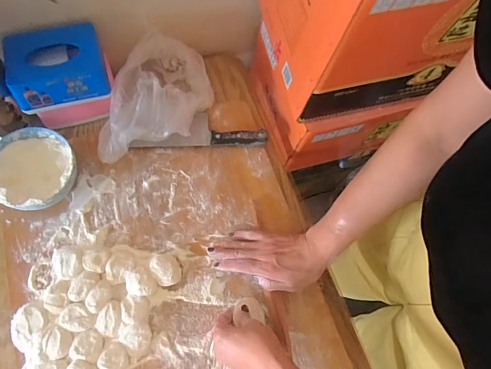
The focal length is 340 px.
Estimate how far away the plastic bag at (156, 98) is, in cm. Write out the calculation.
Opposite edges: (198, 53), (101, 161)
Actual size ≈ 27.2 cm
Size in the image = sqrt((198 - 101)^2 + (161 - 53)^2) = 145 px
Distance from the camera = focal length * actual size / size in the image = 340 * 27.2 / 145 = 63.8 cm
